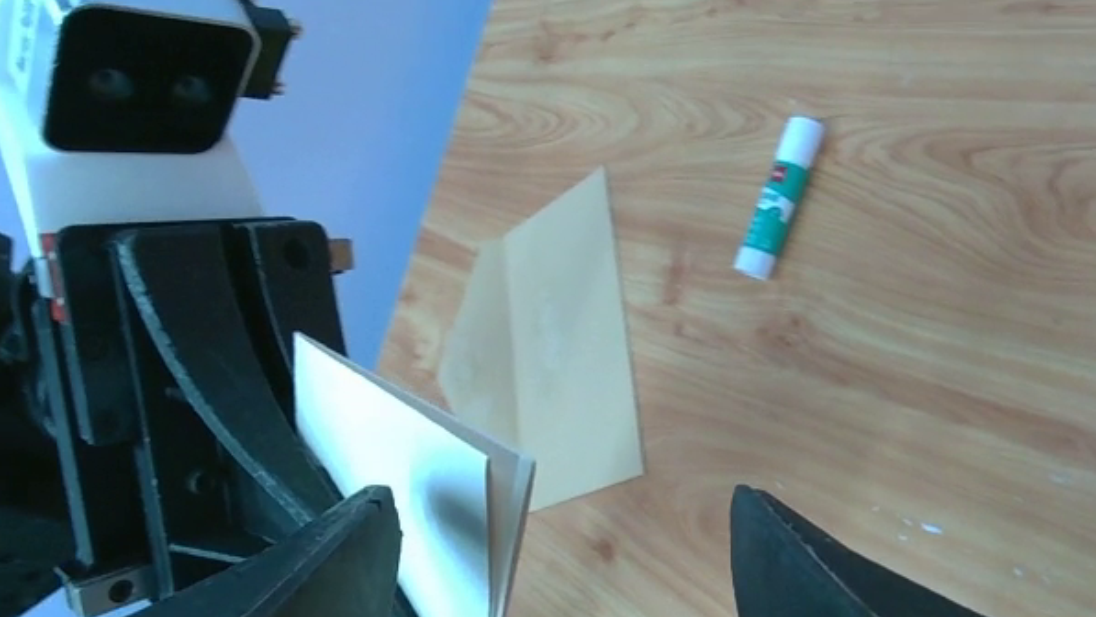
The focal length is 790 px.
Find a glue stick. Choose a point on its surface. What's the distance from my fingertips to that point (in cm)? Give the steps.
Where the fingertips would meet: at (531, 508), depth ≈ 14.9 cm
Glue stick: at (806, 131), depth ≈ 40.8 cm
Ahead = object depth - fingertip depth = 40.8 - 14.9 = 25.9 cm
Right of the fingertips ≈ 13.3 cm
Down from the fingertips ≈ -16.4 cm
Straight-line distance = √(ahead² + right² + down²) = √(25.9² + 13.3² + (-16.4)²) = 33.4 cm
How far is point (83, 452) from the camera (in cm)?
19.1
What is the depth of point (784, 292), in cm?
42.0
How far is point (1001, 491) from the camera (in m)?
0.327
